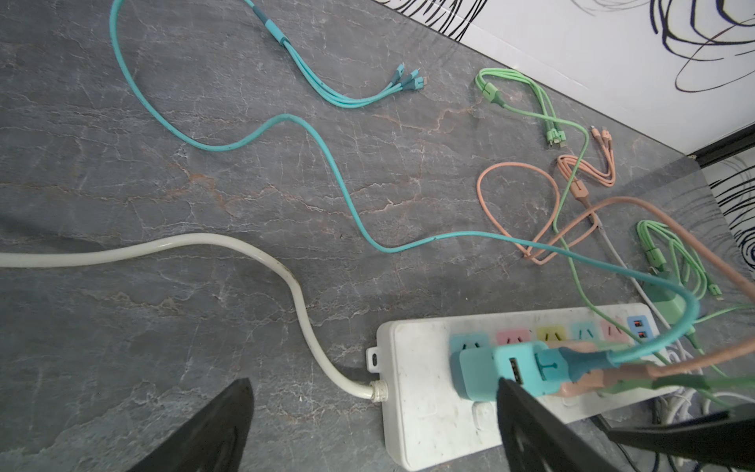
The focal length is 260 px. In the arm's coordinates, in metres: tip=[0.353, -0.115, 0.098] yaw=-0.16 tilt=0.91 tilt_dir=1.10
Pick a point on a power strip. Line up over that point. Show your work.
Power strip: at (439, 426)
Going straight down, the gripper lands at: (326, 372)
Offset right in the image ≈ 0.069 m
Offset up in the image ≈ -0.029 m
Image right, in the arm's axes = (cos(yaw), sin(yaw)) = (cos(-0.16), sin(-0.16)) = (0.987, -0.159)
Image up, in the arm's axes = (-sin(yaw), cos(yaw)) = (0.159, 0.987)
Move = offset right × image right + offset up × image up = 0.069 × (0.987, -0.159) + (-0.029) × (0.159, 0.987) = (0.063, -0.040) m
New position = tip + move = (0.353, -0.115) + (0.063, -0.040) = (0.416, -0.155) m
Length of the move = √(0.063² + (-0.040)²) = 0.075 m
Lined up to begin with (within 0.02 m)? 0.075 ≥ 0.02, so no
